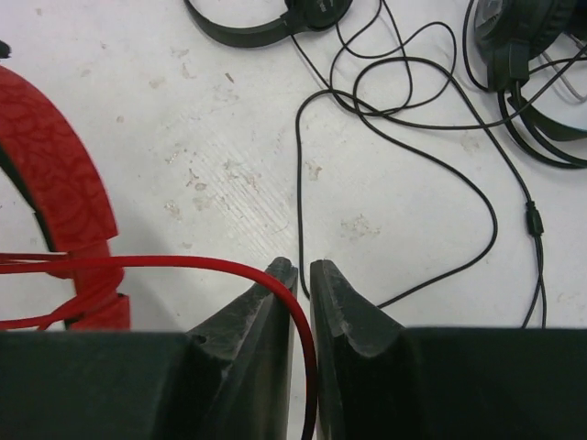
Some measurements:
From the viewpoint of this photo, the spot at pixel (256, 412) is 7 cm away.
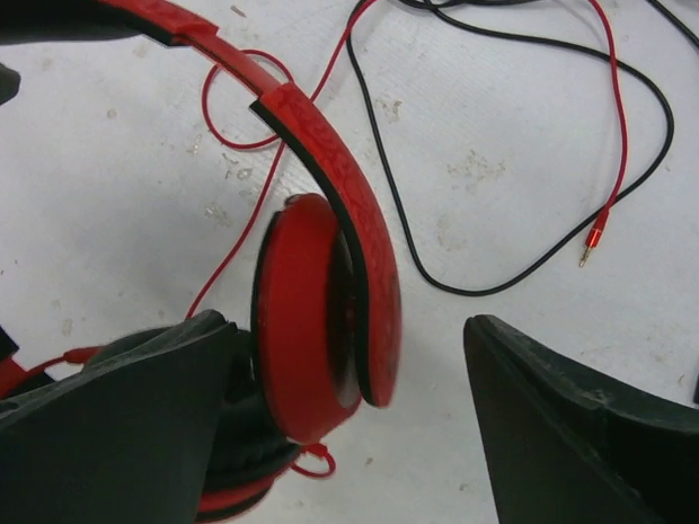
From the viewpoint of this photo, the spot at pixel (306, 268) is 14 cm away.
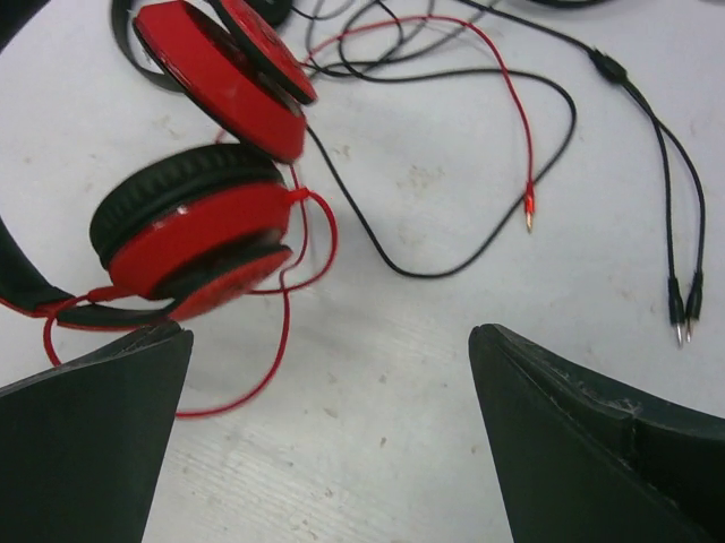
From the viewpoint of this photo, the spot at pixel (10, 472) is 7 cm away.
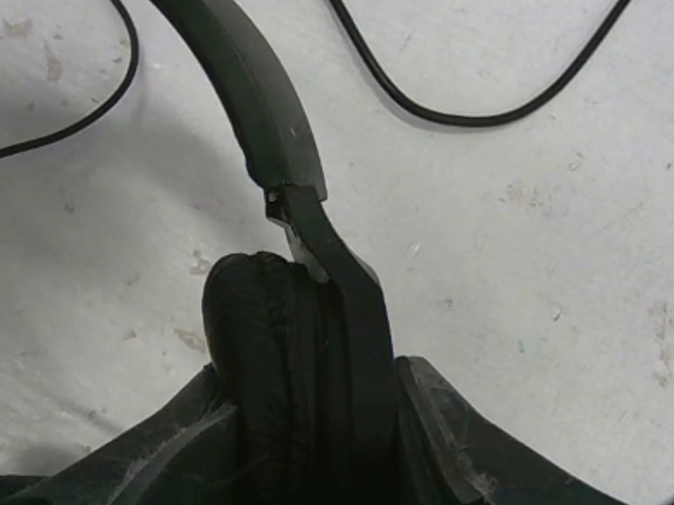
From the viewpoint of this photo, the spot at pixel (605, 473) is 25 cm away.
